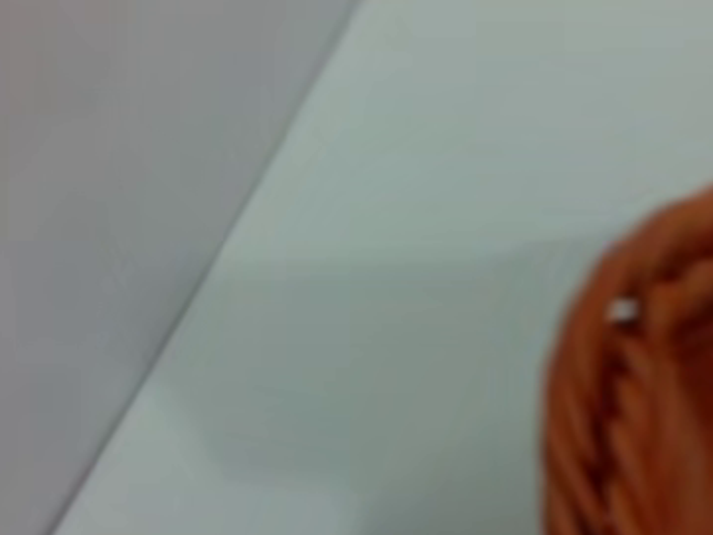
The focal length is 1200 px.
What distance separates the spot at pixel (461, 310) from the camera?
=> Roughly 0.284 m.
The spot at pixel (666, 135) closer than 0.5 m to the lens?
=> Yep.
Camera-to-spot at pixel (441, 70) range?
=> Roughly 0.309 m.
